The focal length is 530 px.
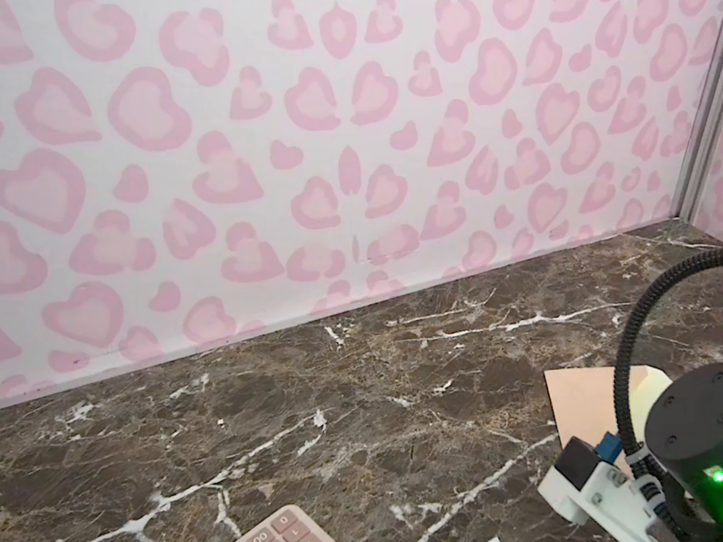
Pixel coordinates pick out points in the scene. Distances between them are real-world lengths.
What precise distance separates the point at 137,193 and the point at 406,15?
0.332 m

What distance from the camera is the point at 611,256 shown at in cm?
76.0

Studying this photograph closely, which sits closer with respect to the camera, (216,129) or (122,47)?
(122,47)

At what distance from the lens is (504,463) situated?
18.55 inches

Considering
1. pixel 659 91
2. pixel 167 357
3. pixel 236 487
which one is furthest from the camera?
pixel 659 91

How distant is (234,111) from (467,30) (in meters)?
0.278

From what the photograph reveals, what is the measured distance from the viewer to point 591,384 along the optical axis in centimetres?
54.0

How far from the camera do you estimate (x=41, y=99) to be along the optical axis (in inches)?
20.82

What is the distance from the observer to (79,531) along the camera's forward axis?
18.10 inches

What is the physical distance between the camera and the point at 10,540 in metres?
0.459

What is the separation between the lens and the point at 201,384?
59.5 cm

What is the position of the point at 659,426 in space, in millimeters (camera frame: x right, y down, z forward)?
(149, 72, 243)

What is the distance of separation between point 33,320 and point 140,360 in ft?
0.344

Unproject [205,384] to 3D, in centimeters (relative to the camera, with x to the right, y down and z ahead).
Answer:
(-16.1, 11.5, 59.4)

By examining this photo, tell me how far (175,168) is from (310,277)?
0.195 meters

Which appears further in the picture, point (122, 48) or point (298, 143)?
point (298, 143)

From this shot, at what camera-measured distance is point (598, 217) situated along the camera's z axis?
0.831 meters

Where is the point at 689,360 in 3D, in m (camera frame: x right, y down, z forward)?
(0.377, 0.096, 0.562)

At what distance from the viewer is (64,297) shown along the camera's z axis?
23.83 inches

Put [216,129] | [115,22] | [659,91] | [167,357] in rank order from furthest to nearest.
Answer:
[659,91] > [167,357] > [216,129] > [115,22]

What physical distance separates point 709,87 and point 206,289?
788 millimetres

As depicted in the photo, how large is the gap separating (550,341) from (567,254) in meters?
0.210

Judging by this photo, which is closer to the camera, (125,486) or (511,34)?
(125,486)
